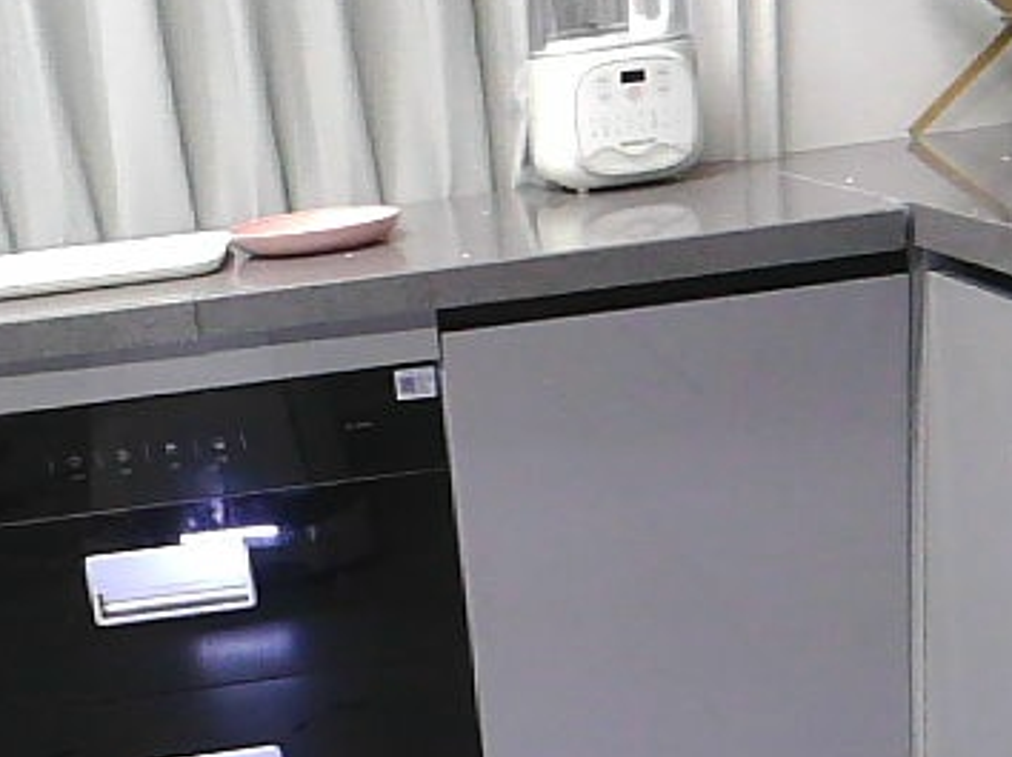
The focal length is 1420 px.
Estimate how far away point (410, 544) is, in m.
1.449
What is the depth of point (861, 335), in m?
1.395
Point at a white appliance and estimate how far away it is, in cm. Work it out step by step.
Position in the image: (610, 84)
Edges: (533, 52), (693, 52)
Size in pixels = 693 - 533 = 160 px
Real size: about 19.5 cm
Depth = focal length * real size / size in pixels = 1420 * 19.5 / 160 = 173.1 cm
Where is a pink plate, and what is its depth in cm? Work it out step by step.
Position in the image: (350, 227)
Edges: (236, 240), (395, 222)
Size in pixels = sqrt((395 - 236)^2 + (240 - 222)^2) = 160 px
Real size: about 17.3 cm
Depth = focal length * real size / size in pixels = 1420 * 17.3 / 160 = 153.5 cm
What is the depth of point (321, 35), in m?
1.854
